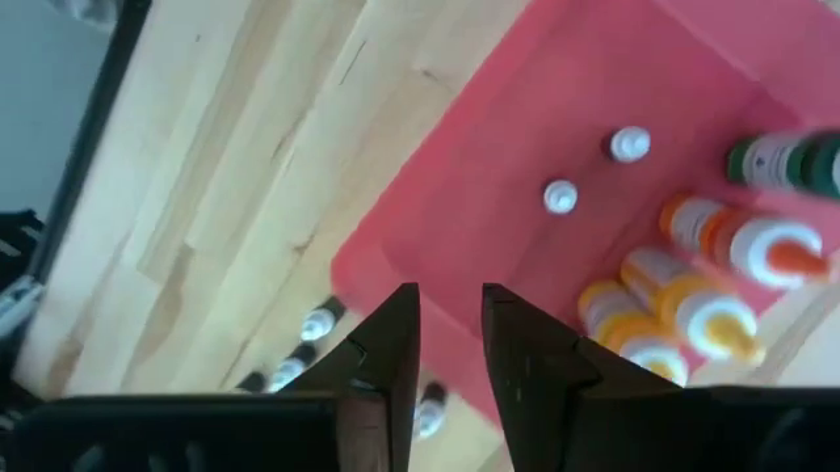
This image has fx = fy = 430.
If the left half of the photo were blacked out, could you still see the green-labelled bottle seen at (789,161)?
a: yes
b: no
a
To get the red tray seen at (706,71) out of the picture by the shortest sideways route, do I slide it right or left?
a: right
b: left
a
